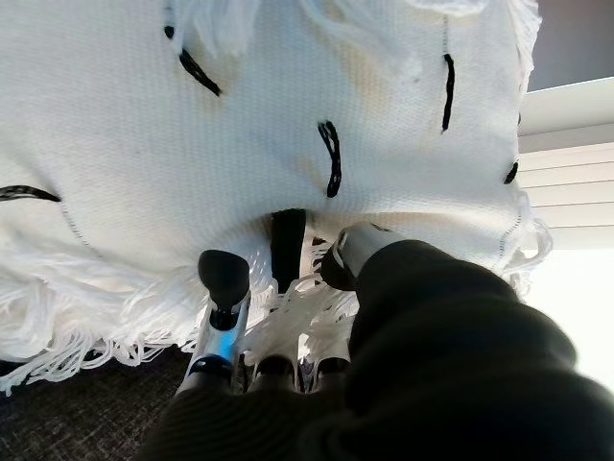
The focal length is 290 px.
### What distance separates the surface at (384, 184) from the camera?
115 mm

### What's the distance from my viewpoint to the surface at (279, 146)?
110 mm

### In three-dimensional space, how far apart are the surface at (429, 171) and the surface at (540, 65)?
781 mm

